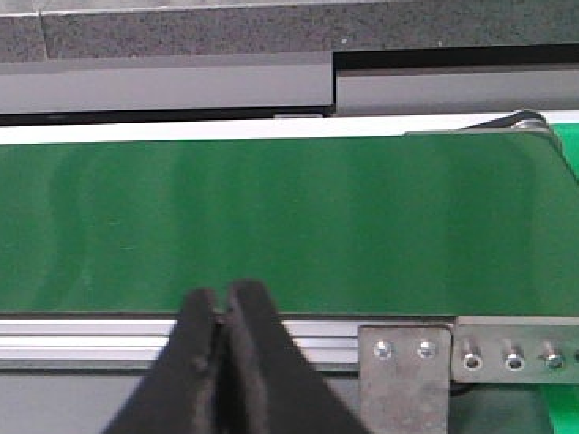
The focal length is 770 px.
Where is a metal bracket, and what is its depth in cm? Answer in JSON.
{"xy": [401, 357], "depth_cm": 29.0}
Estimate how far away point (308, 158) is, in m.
0.40
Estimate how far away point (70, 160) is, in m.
0.42
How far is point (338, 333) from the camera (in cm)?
29.3
